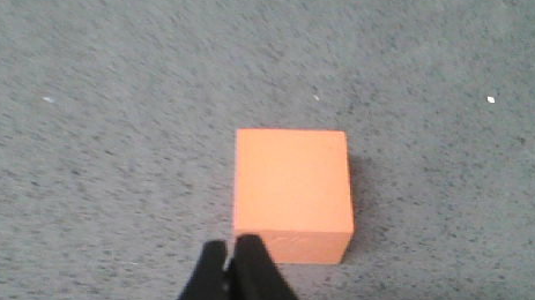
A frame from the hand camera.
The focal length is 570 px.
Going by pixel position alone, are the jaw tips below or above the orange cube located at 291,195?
Below
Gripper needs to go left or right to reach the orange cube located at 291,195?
Right
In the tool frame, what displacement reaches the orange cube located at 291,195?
0.028 m to the right / 0.069 m down / 0.171 m forward
